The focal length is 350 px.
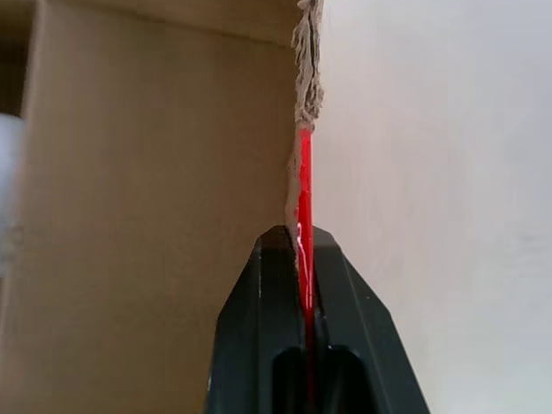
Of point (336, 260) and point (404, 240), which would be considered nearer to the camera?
point (336, 260)

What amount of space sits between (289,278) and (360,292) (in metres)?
0.013

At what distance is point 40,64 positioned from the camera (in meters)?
0.127

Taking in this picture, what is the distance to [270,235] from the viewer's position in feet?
0.256

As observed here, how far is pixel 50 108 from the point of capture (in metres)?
0.125

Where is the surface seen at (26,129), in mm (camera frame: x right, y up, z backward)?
(-89, 28, -122)

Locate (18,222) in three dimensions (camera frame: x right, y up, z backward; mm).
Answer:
(-90, -5, -119)

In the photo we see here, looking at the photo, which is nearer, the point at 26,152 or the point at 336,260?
the point at 336,260

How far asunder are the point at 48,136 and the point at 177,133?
1.82 inches

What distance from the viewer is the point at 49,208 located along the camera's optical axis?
122mm

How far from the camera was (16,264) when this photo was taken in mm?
118

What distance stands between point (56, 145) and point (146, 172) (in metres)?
0.034

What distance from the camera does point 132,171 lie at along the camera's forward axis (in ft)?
0.420

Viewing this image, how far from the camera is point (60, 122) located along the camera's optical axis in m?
0.125

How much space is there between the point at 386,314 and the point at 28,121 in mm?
133

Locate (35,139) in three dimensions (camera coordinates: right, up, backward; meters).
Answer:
(-0.086, 0.024, -0.122)

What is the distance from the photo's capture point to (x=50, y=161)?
0.124 metres

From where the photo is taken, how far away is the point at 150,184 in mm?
127

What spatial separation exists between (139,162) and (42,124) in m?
0.037
